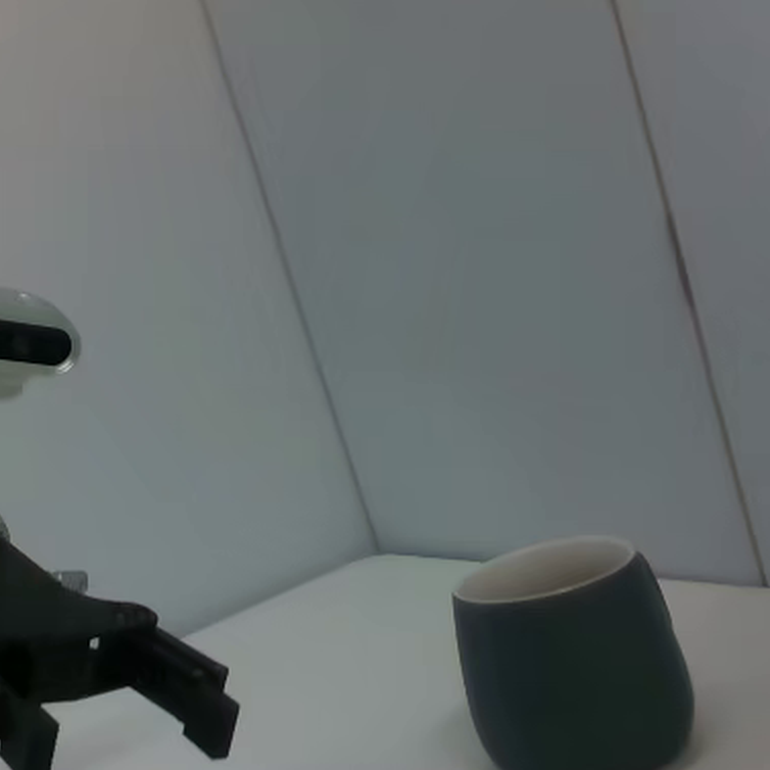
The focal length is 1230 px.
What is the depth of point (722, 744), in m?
0.519
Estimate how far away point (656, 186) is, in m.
0.650
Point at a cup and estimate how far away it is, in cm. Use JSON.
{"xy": [570, 666], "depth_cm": 50.3}
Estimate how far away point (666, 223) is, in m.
0.653
